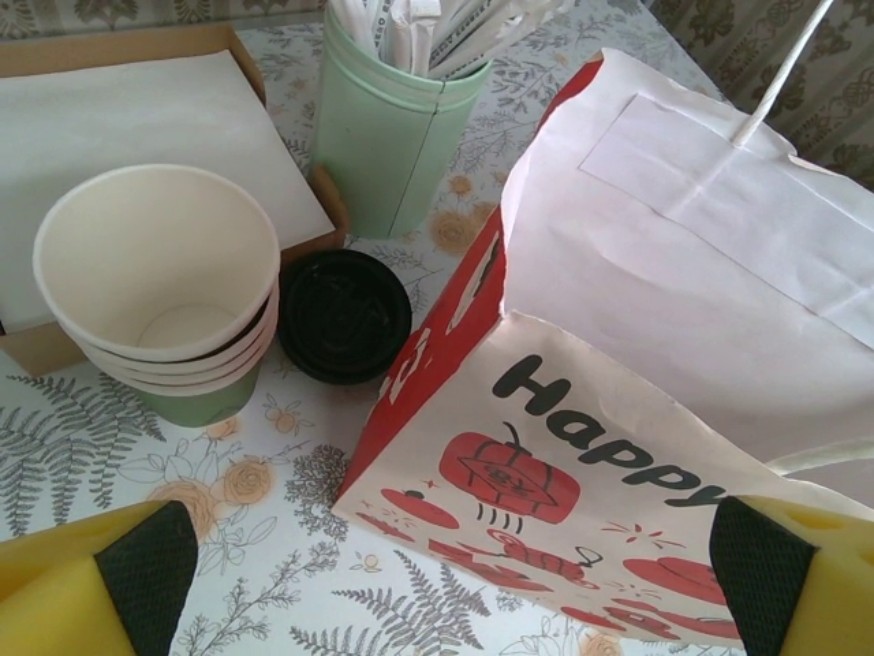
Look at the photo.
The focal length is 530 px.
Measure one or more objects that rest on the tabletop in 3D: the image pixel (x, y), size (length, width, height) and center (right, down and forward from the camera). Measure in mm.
1. green cylindrical container: [387, 137]; [95, 33, 150]; [-41, -117, 370] mm

